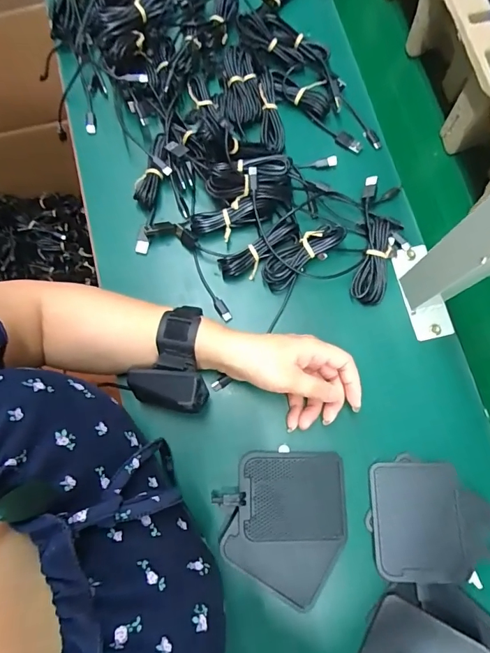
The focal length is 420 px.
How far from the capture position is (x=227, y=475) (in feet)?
1.35

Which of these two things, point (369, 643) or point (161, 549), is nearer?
point (161, 549)

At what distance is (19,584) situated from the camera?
198 mm

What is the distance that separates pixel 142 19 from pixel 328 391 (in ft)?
1.49

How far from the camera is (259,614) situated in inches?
14.82

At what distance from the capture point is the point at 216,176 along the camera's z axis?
1.405 ft

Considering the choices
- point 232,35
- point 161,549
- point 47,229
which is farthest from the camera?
point 47,229

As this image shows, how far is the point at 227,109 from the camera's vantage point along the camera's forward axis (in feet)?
1.56

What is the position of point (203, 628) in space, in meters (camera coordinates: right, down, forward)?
(-0.024, 0.175, 0.245)

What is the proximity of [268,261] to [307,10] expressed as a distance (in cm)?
33.4

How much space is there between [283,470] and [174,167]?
332 millimetres

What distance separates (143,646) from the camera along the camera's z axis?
215 mm

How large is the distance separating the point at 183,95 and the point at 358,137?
210 mm

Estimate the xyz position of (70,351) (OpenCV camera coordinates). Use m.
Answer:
(-0.158, 0.022, 0.383)

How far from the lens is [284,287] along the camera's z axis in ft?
1.45

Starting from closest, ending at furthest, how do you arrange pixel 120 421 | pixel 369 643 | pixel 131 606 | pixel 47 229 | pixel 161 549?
pixel 131 606 → pixel 161 549 → pixel 120 421 → pixel 369 643 → pixel 47 229

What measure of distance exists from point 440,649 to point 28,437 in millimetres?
382

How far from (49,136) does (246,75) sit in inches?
14.86

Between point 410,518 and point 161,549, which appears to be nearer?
point 161,549

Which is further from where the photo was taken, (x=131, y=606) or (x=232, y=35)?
(x=232, y=35)

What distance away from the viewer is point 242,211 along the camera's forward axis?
44.0cm

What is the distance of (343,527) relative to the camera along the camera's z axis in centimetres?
38.8

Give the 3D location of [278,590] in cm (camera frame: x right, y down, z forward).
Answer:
(3.0, 23.6, 37.6)
